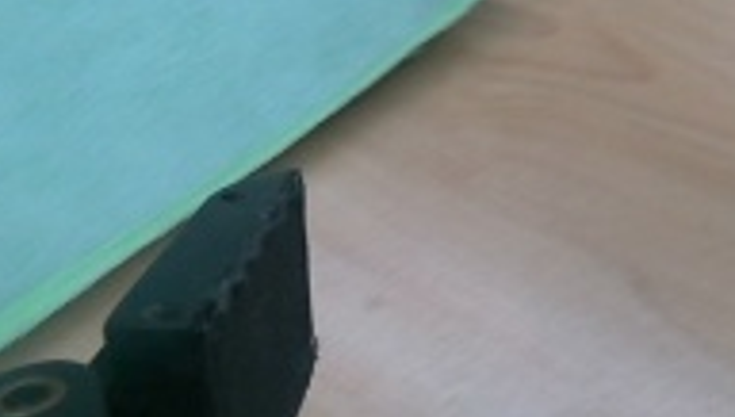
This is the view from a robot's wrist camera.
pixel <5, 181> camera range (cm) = 19.3
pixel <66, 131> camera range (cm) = 19.7
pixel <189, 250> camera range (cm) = 8.5
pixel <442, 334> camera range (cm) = 16.7
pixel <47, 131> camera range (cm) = 19.8
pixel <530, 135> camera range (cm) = 18.5
